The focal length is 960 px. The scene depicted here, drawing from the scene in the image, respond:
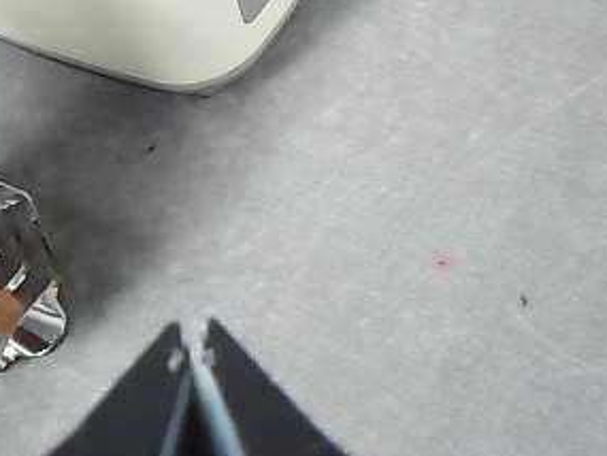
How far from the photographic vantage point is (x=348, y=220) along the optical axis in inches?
17.81

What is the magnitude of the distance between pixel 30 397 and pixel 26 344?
2.5 centimetres

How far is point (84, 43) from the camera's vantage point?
0.47 m

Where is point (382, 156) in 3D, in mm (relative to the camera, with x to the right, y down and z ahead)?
(38, -34, 466)

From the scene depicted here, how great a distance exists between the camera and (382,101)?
1.579 feet

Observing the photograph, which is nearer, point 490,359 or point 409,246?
point 490,359

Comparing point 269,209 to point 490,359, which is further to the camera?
point 269,209

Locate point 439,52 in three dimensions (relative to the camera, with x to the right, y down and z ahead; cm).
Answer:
(6.8, -8.9, 49.1)

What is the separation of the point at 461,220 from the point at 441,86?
0.248ft

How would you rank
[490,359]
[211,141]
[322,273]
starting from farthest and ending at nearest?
[211,141], [322,273], [490,359]

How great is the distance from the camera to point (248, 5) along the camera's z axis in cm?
45.0

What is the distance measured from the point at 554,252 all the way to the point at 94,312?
20.8cm

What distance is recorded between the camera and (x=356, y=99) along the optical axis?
1.588ft

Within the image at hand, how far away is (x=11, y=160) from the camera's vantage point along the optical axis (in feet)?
1.62

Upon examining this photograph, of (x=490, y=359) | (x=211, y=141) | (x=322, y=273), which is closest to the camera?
(x=490, y=359)

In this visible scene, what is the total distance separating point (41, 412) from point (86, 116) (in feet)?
0.53

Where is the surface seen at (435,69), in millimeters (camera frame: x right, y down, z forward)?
(66, -80, 486)

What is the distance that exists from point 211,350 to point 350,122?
1.206 ft

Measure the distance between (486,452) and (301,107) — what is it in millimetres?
188

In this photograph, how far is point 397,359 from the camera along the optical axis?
1.374 ft

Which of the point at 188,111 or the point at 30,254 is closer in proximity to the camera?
the point at 30,254

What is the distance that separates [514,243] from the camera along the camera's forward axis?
436mm

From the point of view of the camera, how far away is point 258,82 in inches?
19.58
